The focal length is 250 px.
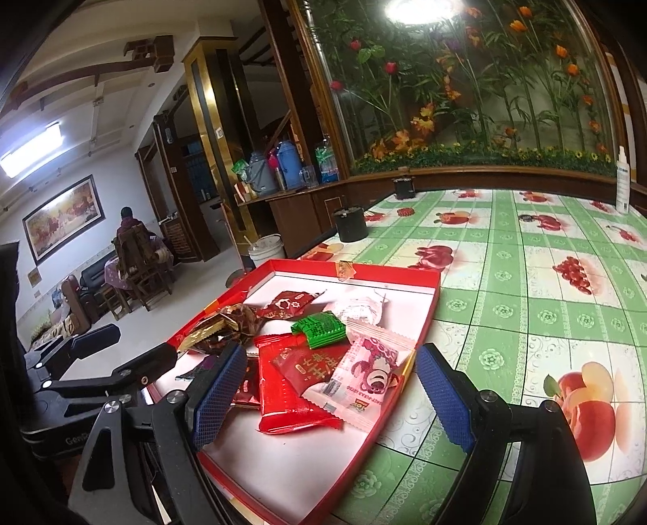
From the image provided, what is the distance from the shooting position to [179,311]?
2227 mm

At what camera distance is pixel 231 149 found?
6.098 feet

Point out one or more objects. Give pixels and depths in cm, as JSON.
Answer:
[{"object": "green packet", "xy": [321, 329], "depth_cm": 20.0}, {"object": "black lidded pot", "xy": [349, 224], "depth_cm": 45.5}, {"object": "crumpled white wrapper", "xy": [364, 306], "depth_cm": 23.4}, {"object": "flat red packet", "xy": [282, 399], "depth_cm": 16.6}, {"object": "green fruit-print cloth", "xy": [525, 291], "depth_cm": 21.6}, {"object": "pink bear-print packet", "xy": [364, 373], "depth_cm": 15.0}]

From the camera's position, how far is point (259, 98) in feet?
12.77

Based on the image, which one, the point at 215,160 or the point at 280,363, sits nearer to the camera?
the point at 280,363

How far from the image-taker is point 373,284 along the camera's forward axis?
0.30 metres

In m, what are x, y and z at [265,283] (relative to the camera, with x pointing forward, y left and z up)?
(0.379, 0.100, -0.008)

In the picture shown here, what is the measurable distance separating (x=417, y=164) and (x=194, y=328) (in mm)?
1395

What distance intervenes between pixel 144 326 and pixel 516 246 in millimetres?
3027

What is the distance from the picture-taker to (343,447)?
13.8cm

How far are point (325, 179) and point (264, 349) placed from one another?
5.134 feet

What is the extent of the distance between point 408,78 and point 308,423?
5.037 feet

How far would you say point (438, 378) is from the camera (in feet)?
0.30

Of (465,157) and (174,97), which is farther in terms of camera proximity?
(174,97)

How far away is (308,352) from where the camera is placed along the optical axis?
18.0cm

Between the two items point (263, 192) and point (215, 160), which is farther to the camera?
point (215, 160)

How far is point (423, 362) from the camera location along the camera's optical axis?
10.8cm

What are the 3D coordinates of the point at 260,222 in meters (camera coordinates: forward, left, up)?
(2.186, 0.640, 0.511)
